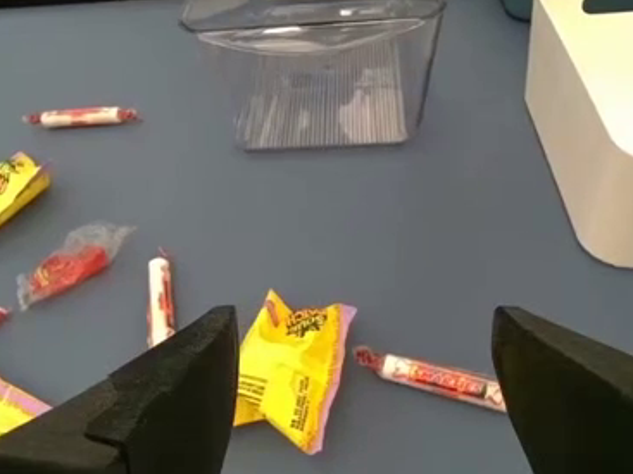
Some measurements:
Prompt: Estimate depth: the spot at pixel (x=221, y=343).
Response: 3.5 inches

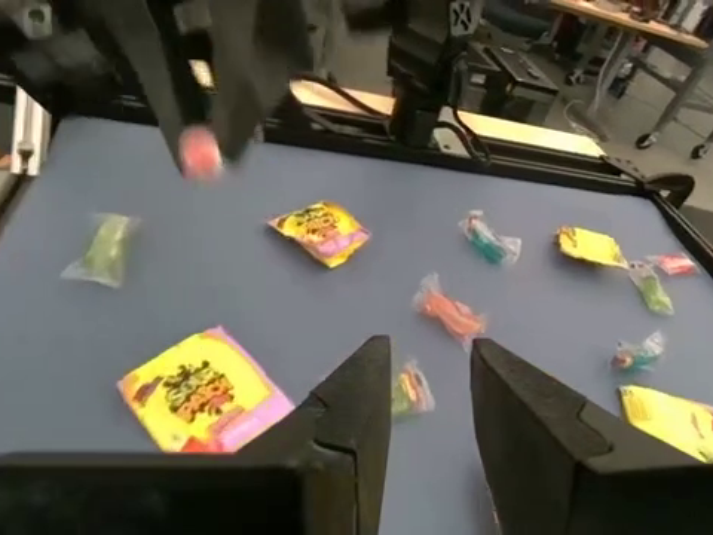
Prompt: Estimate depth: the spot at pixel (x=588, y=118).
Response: 137.7 inches

